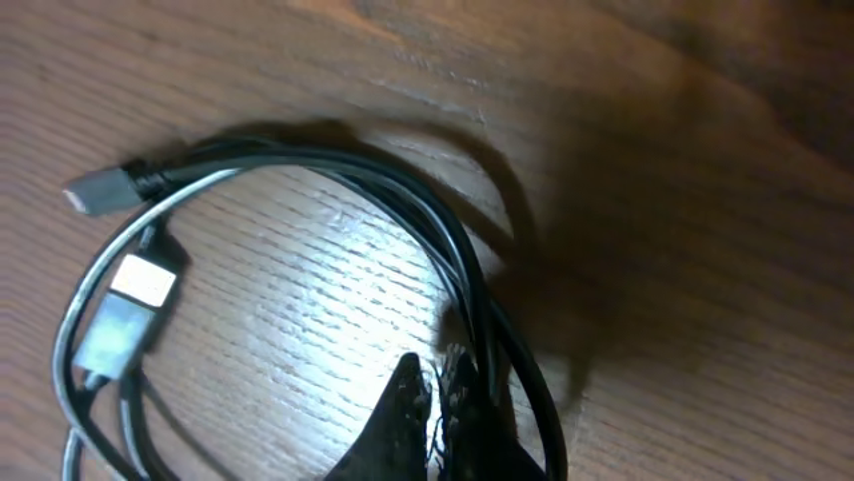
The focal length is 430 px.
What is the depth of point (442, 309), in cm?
10.3
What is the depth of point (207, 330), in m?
0.123
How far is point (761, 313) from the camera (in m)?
0.085
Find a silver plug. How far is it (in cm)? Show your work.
Position in the image: (99, 194)
Edge pixels: (97, 171), (107, 213)
Size in pixels = sqrt((107 - 97)**2 + (213 - 171)**2) = 43 px
Real size ~ 1.1 cm
Distance = focal length * real size / size in pixels = 430 * 1.1 / 43 = 11.0 cm
